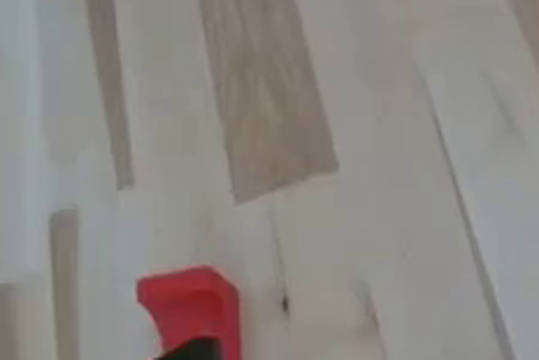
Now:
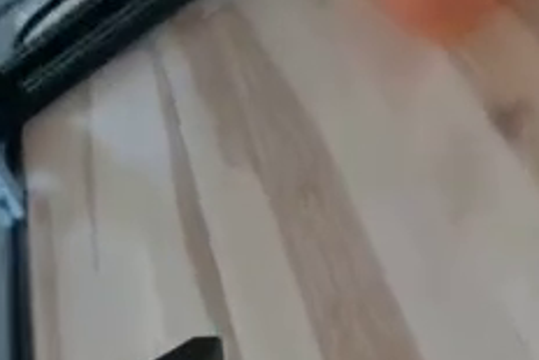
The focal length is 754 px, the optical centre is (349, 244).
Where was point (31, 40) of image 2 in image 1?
out of view
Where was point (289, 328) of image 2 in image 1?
[184, 73]
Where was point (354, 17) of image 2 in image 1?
out of view
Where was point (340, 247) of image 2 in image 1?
out of view
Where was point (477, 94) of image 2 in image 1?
out of view
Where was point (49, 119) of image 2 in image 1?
out of view
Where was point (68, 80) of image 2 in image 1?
out of view
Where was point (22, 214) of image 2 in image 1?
out of view
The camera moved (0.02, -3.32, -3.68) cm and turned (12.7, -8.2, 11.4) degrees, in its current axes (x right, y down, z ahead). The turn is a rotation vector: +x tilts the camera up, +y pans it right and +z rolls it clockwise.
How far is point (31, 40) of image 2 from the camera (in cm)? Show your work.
In image 1: out of view, so can't triangulate
Depth ≈ 66.1 cm
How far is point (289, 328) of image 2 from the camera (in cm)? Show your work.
In image 1: (184, 73)
Lens distortion: small
With the camera's turn undone = (184, 73) rotated by (-12.7, 8.2, -11.4) degrees = (284, 268)
Parallax in y = 268 - 328 = -60 px
Pixels from centre = 268 - 244 = 24 px
Depth = (focal length · move down - pixels from centre · move ahead) / parallax = (754 · (-3.32) - 24 · (-3.68)) / (-60) = (-2503.28 - (-88.32)) / (-60) = -2414.96 / (-60) = 40.2 cm
